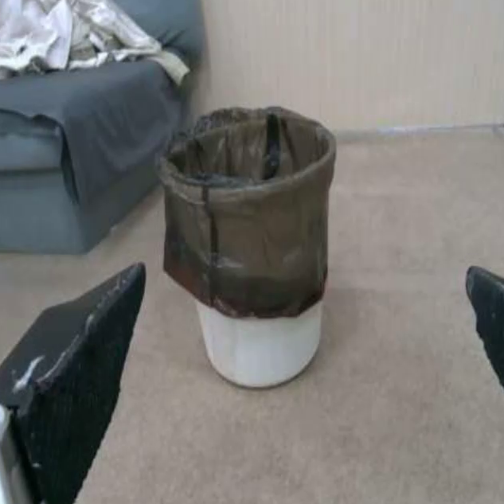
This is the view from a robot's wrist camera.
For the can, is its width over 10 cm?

Yes

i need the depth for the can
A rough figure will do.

Depth: 47 cm.

